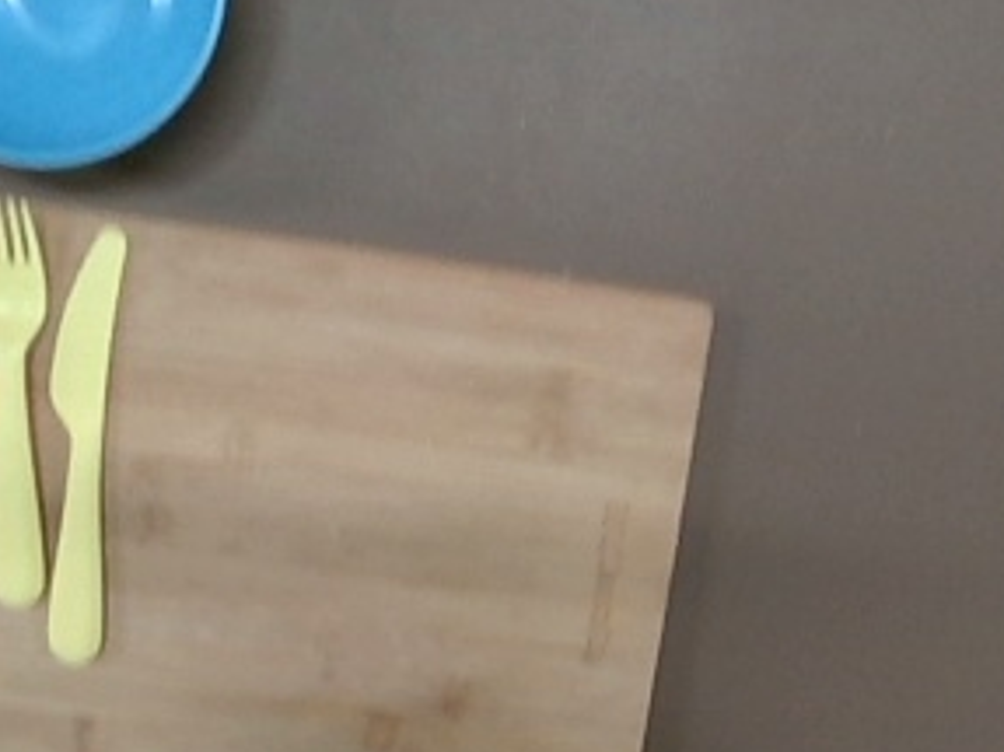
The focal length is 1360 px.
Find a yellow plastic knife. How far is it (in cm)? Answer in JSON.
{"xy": [89, 313], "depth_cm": 52.2}
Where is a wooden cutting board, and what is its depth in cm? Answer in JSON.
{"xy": [400, 470], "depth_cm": 54.1}
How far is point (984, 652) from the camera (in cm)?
57.9
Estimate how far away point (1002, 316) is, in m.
0.549
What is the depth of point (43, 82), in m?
0.500
